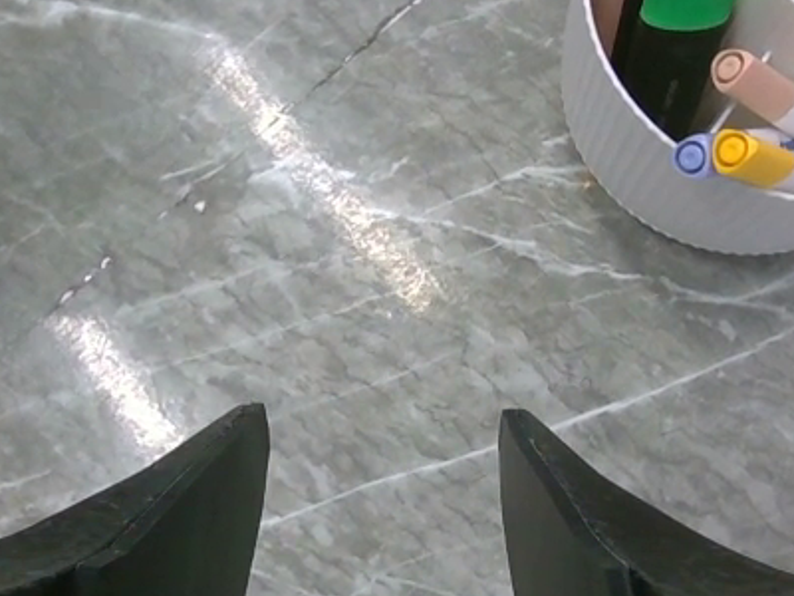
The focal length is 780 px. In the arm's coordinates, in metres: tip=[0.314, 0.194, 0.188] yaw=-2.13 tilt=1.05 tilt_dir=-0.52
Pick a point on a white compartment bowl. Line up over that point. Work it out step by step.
White compartment bowl: at (749, 217)
Going straight down, the gripper lands at: (428, 447)
Gap right in the picture ≈ 0.109 m
Gap up in the picture ≈ 0.072 m
Picture right, in the arm's axes = (cos(yaw), sin(yaw)) = (cos(-2.13), sin(-2.13)) = (-0.531, -0.848)
Picture up, in the arm's axes = (-sin(yaw), cos(yaw)) = (0.848, -0.531)
Move = gap right × picture right + gap up × picture up = 0.109 × (-0.531, -0.848) + 0.072 × (0.848, -0.531) = (0.003, -0.131) m
Goal = tip + move = (0.314, 0.194) + (0.003, -0.131) = (0.317, 0.063) m
Distance to move = √(0.003² + (-0.131)²) = 0.131 m
Lined up before moving (within 0.02 m)? 0.131 ≥ 0.02, so no
